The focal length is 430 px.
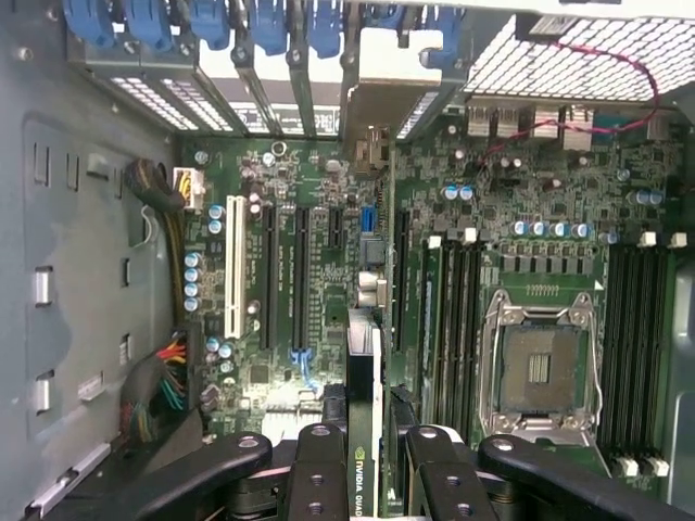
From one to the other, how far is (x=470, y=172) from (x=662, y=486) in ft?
0.819

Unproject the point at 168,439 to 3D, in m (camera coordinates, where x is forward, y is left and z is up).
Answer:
(0.209, 0.087, -0.085)

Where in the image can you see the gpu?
[363,358]

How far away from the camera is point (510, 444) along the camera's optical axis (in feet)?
0.327

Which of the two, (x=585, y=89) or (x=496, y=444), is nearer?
(x=496, y=444)

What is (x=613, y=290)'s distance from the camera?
27.7cm

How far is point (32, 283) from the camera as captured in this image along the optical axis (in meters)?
0.144

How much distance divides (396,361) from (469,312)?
0.187 feet

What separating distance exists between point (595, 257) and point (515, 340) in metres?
0.076

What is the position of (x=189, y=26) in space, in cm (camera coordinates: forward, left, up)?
(15.4, 5.7, 8.7)

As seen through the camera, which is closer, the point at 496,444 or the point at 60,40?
the point at 496,444

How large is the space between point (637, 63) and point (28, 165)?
22.6 cm

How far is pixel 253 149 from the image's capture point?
26.7 cm

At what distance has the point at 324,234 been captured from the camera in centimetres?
27.1

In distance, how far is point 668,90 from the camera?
0.722 ft

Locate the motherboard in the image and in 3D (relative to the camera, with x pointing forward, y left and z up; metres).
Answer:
[521, 217], at (0.275, -0.113, 0.031)

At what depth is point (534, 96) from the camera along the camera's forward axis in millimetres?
235

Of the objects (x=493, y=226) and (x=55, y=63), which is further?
(x=493, y=226)

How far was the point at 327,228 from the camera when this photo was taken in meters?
0.270
